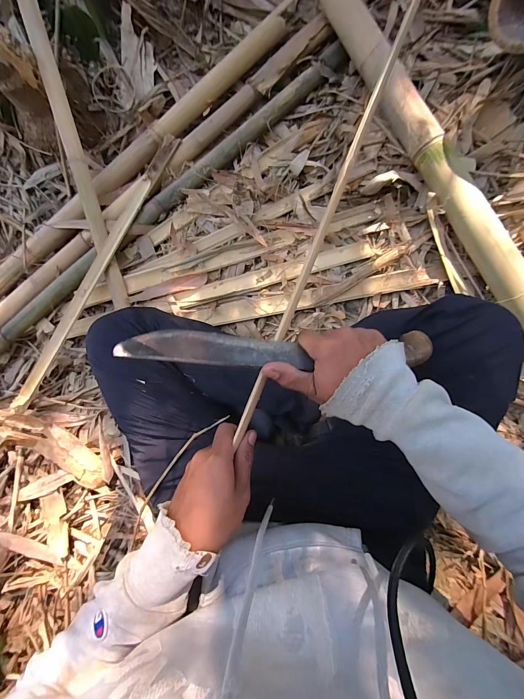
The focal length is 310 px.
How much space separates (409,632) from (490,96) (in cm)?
89.8

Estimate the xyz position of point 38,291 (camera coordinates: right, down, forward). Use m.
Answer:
(-0.519, -0.135, 0.717)

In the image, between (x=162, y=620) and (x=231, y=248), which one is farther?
(x=231, y=248)

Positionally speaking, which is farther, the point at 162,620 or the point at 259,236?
the point at 259,236

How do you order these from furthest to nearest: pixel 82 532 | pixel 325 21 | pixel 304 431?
pixel 325 21 → pixel 82 532 → pixel 304 431

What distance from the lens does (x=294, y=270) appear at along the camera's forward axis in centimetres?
65.5

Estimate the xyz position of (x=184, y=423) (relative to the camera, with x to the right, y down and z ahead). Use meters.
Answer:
(-0.120, 0.115, 0.483)

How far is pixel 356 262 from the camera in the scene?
0.652 meters

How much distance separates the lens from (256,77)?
0.687 meters

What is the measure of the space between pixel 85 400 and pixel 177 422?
1.043ft

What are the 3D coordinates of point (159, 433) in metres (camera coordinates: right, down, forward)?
(-0.158, 0.129, 0.475)

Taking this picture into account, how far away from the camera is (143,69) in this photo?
2.331 ft

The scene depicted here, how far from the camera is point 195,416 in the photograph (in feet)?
1.625

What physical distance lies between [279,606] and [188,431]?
0.272 m

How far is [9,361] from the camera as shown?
0.761 metres

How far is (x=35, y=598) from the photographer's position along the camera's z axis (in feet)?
1.814

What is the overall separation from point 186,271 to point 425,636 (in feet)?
2.190

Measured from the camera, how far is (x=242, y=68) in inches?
27.82

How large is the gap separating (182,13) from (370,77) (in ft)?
1.475

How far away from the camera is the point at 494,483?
261 millimetres

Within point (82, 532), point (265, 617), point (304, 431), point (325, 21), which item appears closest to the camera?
point (265, 617)

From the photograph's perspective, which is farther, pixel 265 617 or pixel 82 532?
pixel 82 532

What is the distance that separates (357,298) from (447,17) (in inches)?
26.56
